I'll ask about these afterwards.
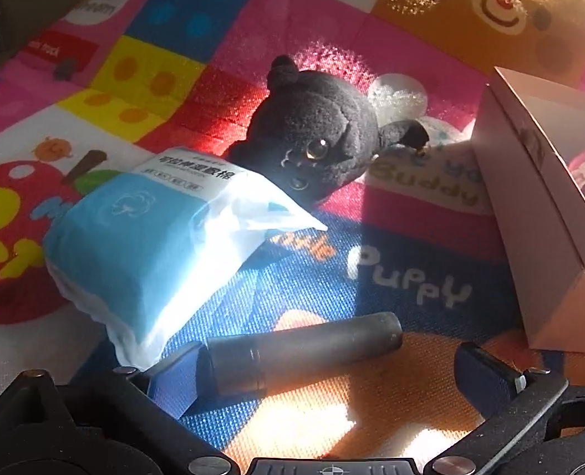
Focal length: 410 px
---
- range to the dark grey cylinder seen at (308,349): 14.7 centimetres
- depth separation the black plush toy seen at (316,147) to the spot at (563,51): 8.6 centimetres
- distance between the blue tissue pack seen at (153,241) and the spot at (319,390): 8.5 centimetres
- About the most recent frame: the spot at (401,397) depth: 14.9 centimetres
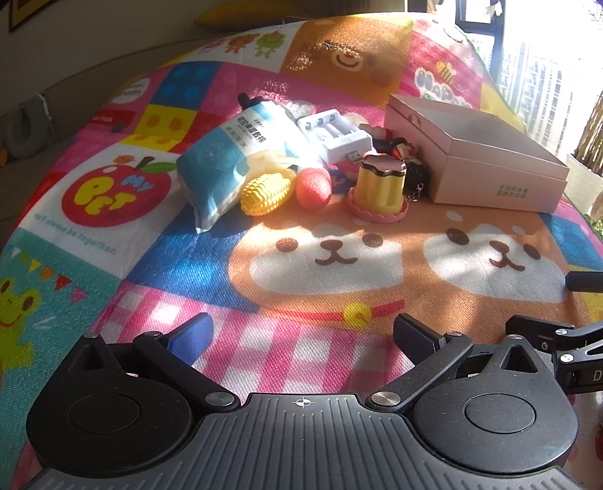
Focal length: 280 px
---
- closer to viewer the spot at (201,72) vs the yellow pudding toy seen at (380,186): the yellow pudding toy seen at (380,186)
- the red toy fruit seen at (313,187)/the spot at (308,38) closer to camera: the red toy fruit seen at (313,187)
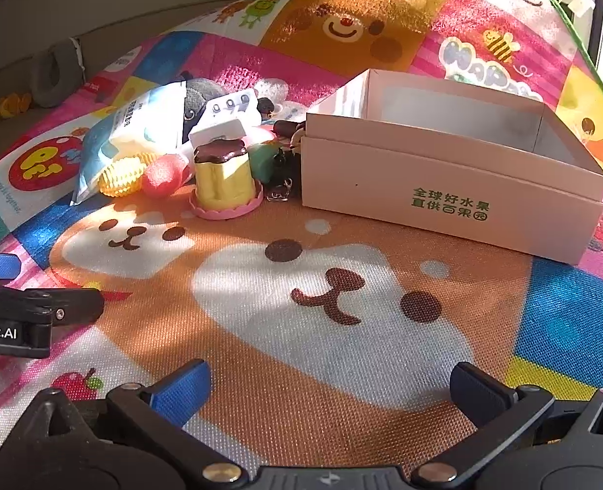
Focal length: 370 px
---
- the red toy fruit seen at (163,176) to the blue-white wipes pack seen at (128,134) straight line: 5.8 centimetres
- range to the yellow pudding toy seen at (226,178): 24.0 centimetres
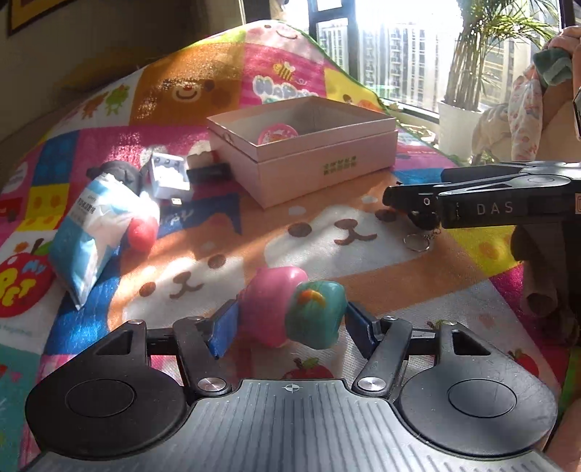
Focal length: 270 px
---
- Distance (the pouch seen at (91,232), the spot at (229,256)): 13.4 centimetres
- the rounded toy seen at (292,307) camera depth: 12.5 centimetres
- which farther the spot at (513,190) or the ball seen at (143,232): the ball seen at (143,232)
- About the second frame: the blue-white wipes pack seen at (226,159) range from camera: 21.3 centimetres
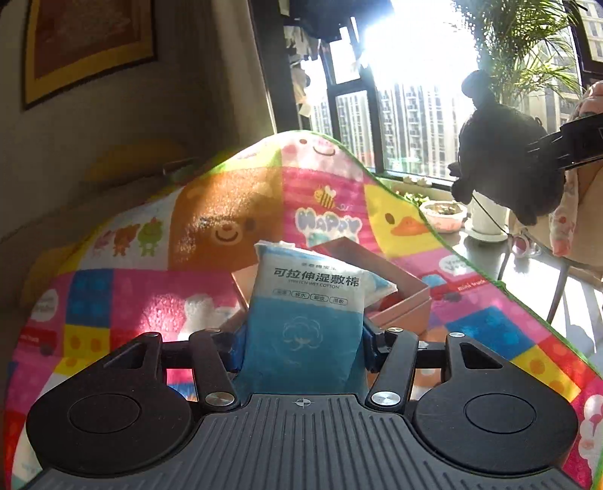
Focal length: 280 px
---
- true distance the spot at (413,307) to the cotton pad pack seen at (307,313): 22.9 centimetres
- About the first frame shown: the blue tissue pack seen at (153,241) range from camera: 14.9 centimetres
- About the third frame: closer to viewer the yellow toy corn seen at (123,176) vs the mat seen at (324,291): the mat
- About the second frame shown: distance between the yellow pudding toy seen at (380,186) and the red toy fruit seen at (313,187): 5.5 centimetres
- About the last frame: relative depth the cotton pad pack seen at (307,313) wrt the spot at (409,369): 3.9 centimetres
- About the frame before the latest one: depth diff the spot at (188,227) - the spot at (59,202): -4.9 centimetres
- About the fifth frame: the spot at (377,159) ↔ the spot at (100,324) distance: 274.3 centimetres
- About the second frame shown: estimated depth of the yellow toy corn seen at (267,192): 21.5 centimetres
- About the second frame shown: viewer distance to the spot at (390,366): 13.4 centimetres
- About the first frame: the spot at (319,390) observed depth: 15.3 centimetres
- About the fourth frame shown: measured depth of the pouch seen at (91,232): 19.8 centimetres
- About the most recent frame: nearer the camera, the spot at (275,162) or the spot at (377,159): the spot at (275,162)
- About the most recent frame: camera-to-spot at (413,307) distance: 30.1 centimetres
